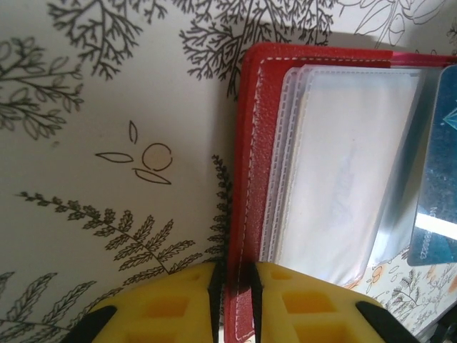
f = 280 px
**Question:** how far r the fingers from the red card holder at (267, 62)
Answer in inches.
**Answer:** It's 2.6 in.

